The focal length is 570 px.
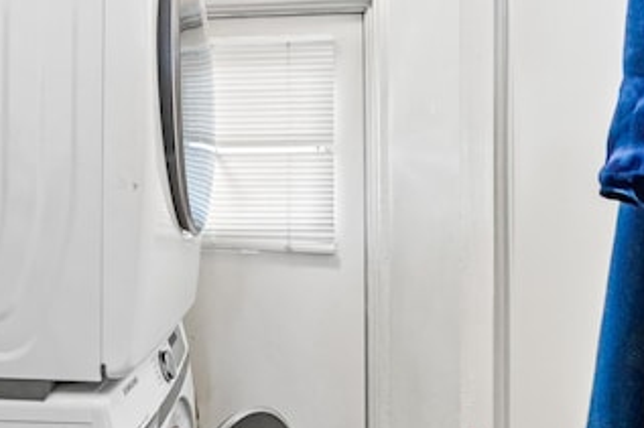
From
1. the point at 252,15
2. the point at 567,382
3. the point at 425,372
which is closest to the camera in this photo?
the point at 567,382

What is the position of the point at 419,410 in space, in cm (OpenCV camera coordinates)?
(24, 51, 153)

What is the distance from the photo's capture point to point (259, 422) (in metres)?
1.07

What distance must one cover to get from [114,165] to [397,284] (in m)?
1.23

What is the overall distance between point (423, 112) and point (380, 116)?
505 millimetres

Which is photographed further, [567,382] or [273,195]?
[273,195]

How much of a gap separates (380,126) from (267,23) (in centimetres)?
57

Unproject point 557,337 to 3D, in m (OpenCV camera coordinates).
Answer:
(0.27, 0.14, 0.71)

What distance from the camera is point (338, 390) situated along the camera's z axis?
81.6 inches

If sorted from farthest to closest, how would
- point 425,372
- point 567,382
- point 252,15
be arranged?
point 252,15 > point 425,372 > point 567,382

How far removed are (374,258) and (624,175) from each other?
5.36 ft

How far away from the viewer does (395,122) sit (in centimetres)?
186

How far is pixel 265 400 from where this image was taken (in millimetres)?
2060

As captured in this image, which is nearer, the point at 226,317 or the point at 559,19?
the point at 559,19

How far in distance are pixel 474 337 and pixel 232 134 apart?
1.35 meters

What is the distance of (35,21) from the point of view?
0.77m

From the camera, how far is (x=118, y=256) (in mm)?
773

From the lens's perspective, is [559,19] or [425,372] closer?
[559,19]

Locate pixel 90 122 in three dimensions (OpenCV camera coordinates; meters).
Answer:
(-0.33, -0.13, 0.77)

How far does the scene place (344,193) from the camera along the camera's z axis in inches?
82.0

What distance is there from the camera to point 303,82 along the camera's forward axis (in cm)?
208

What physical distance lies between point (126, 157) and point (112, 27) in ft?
0.61

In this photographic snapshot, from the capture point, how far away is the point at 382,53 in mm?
1973
